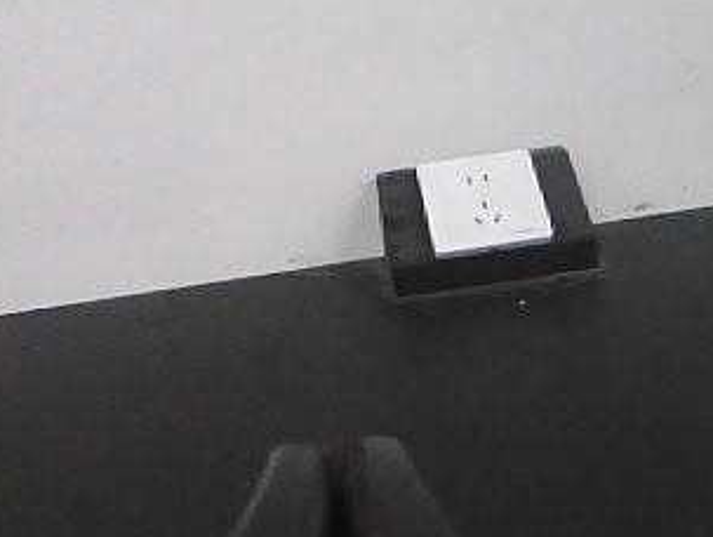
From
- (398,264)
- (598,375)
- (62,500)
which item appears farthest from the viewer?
(398,264)

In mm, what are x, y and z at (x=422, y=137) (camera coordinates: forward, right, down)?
(867, 50, -99)

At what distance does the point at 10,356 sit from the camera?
0.81 m

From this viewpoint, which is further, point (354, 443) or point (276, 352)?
point (276, 352)

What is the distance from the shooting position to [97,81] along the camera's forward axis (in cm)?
83.1

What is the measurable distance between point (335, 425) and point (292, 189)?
0.27 m

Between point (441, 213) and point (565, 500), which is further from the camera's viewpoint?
point (441, 213)

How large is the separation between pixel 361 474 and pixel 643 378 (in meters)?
0.57

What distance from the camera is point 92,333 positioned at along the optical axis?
0.83 meters

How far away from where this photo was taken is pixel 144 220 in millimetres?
874

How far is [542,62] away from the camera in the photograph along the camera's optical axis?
851mm

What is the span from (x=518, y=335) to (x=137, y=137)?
1.054 feet

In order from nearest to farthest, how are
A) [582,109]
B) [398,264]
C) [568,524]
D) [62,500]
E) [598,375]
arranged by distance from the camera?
[568,524]
[62,500]
[598,375]
[398,264]
[582,109]

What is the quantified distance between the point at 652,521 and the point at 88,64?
512 mm

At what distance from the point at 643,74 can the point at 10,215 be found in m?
0.48

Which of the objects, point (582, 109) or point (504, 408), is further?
point (582, 109)

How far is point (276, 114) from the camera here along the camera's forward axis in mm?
851

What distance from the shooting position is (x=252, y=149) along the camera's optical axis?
860 millimetres

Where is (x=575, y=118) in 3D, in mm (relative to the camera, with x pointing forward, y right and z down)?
(870, 165, -113)

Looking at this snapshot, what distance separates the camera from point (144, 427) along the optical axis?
0.68 m

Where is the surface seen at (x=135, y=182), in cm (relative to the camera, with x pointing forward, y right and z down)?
(86.2, -16.6, -6.5)

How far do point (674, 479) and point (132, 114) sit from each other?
474mm

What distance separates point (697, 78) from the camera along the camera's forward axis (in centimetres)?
86.4
